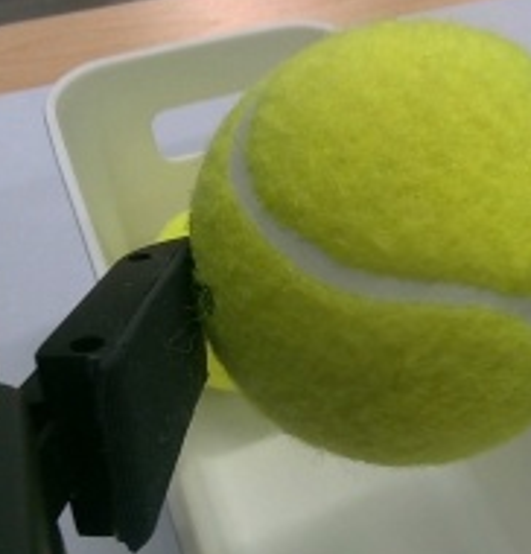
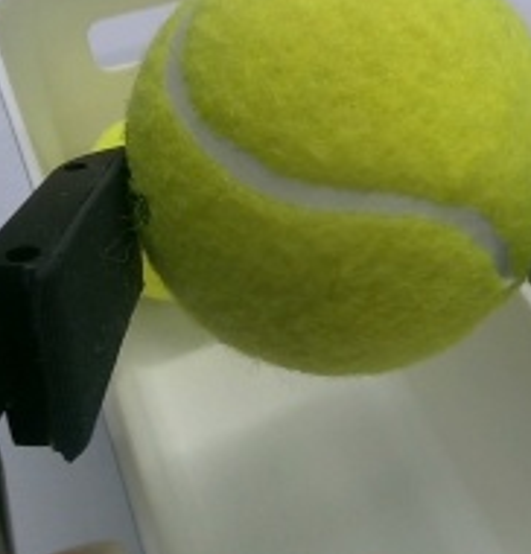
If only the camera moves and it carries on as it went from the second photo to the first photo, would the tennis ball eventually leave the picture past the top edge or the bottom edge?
The bottom edge.
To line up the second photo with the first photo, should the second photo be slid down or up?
Down.
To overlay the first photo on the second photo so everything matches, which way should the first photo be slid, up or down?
Up.
